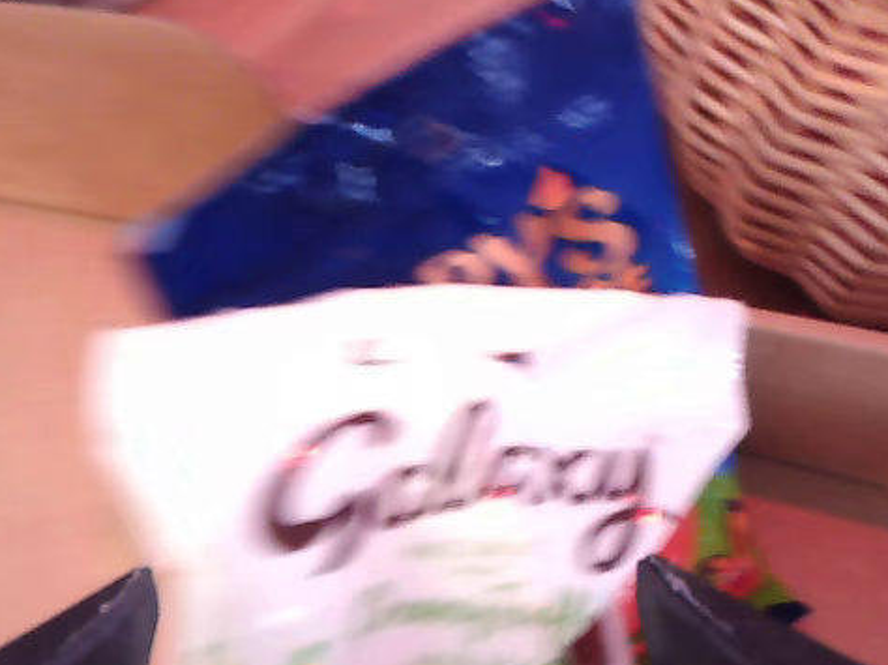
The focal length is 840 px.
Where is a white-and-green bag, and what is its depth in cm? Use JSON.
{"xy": [409, 561], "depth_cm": 13.4}
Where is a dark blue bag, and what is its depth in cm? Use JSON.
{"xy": [504, 205], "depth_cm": 15.1}
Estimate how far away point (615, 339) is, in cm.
14.3
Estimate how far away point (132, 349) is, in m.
0.142
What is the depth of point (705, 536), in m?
0.165
